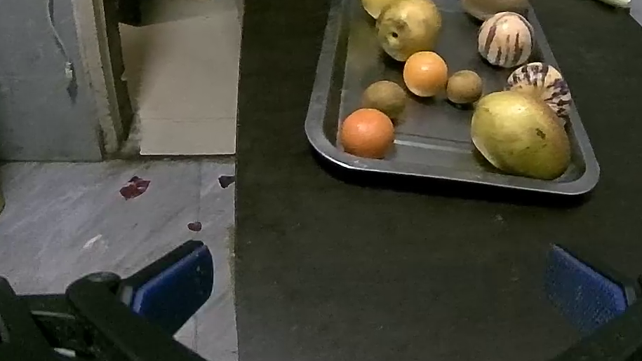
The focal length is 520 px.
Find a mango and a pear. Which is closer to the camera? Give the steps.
Mango: pixel (522, 136), depth ≈ 32.0 cm
Pear: pixel (410, 27), depth ≈ 39.8 cm
Comparison: 32.0 < 39.8
Closer: mango
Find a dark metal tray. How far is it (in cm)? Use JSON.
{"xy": [346, 55], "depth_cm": 43.3}
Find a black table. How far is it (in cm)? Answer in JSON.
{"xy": [410, 266], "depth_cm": 28.4}
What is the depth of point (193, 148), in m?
1.335
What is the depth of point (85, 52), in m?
1.043
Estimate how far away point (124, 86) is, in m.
1.260
